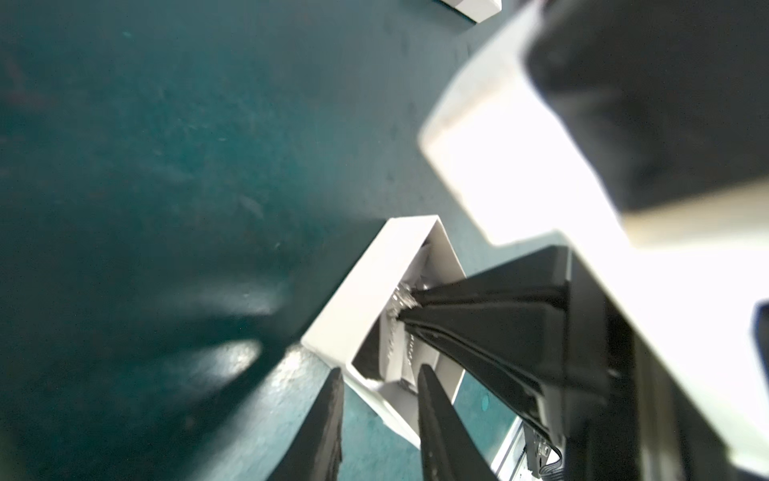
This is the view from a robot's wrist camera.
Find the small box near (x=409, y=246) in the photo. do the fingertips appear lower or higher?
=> lower
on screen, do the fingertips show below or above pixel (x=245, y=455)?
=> above
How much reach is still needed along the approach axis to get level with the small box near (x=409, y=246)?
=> 4.4 cm
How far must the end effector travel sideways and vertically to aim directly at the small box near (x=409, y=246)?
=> 1.3 cm to the right, then 2.7 cm up
